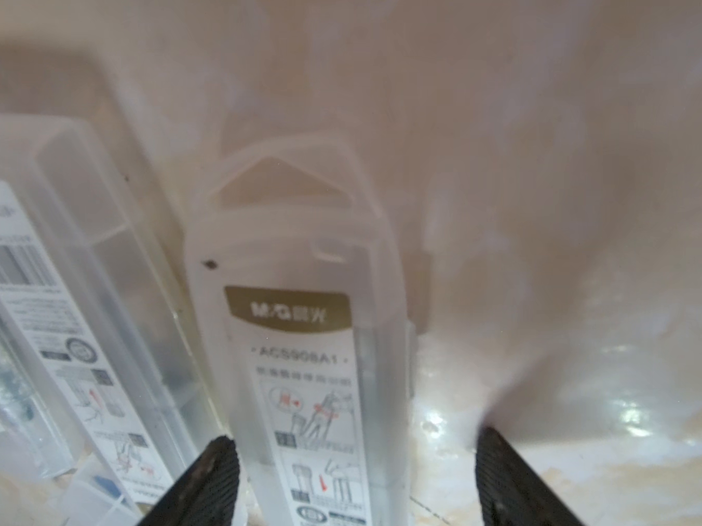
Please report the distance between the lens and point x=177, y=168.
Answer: 76 mm
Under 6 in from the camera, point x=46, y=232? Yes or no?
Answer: yes
